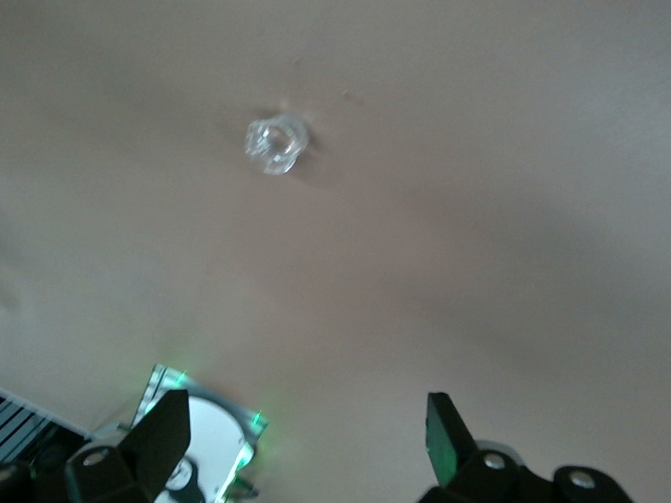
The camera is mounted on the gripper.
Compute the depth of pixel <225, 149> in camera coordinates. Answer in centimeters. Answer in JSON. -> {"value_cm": 44.0}
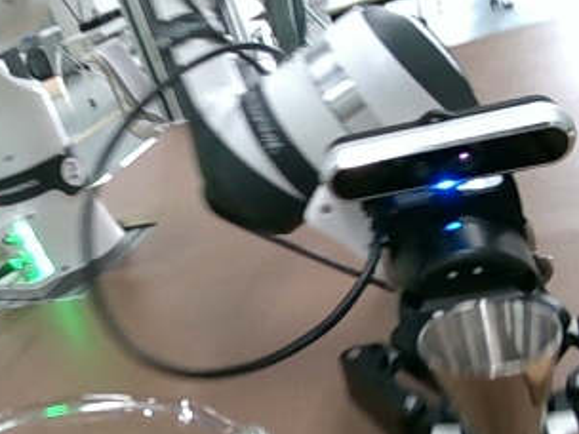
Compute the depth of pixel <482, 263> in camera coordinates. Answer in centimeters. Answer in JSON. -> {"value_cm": 29.6}
